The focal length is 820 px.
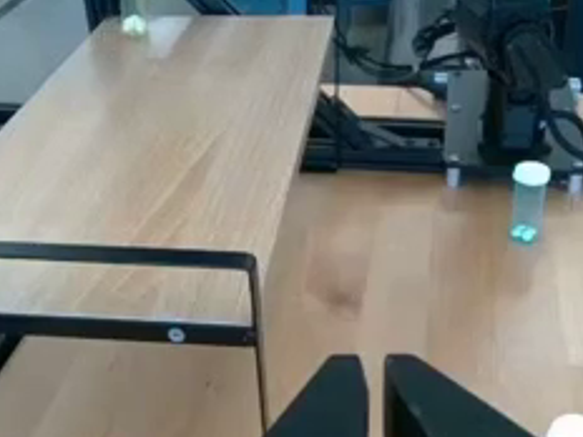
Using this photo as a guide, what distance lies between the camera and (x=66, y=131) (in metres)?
0.527

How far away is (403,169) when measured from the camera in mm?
762

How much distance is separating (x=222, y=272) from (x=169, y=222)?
61 mm

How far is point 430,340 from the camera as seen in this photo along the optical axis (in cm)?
56.2

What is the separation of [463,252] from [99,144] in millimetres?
303

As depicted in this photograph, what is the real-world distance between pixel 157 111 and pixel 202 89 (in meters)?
0.044

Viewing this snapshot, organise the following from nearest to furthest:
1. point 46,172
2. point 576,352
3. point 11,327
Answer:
point 11,327, point 46,172, point 576,352

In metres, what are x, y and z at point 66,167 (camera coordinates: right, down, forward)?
(-0.133, -0.030, 0.485)

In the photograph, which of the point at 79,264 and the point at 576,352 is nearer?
the point at 79,264

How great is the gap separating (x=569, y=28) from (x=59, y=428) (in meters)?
2.324

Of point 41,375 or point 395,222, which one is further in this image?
point 395,222

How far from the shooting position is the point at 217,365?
0.548 meters

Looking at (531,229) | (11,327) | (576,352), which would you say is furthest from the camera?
(531,229)

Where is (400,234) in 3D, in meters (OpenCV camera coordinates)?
(0.091, 0.014, 0.675)

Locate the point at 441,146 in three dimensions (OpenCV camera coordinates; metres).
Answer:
(0.138, -0.066, 0.753)

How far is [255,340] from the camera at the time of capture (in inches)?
13.87

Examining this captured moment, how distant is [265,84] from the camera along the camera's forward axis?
57.8 centimetres

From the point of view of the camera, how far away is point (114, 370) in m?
0.548

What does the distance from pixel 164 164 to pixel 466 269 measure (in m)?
0.267

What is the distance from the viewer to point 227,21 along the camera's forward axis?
2.266ft

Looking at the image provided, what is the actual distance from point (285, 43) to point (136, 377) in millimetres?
281

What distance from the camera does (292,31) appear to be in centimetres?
66.3

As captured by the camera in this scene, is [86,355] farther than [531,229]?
No
